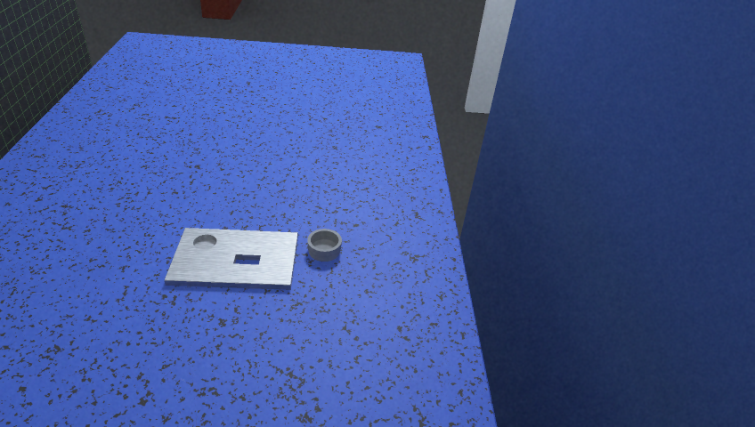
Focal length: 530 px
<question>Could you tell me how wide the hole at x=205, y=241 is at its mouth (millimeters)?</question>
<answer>30 mm</answer>
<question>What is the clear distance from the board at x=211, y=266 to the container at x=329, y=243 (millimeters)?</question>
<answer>15 mm</answer>
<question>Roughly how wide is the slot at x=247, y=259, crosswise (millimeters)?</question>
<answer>18 mm</answer>
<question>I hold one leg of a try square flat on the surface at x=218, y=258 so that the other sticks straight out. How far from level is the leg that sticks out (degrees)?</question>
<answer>90°</answer>
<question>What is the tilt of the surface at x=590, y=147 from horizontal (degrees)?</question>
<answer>90°</answer>
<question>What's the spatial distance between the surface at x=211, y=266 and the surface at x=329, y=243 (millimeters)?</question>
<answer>158 mm</answer>
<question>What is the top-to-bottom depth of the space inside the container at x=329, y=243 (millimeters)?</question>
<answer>15 mm</answer>
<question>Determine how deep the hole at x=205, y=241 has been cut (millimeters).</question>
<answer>8 mm</answer>
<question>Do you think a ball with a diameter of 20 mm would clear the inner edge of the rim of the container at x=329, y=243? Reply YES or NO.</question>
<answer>YES</answer>
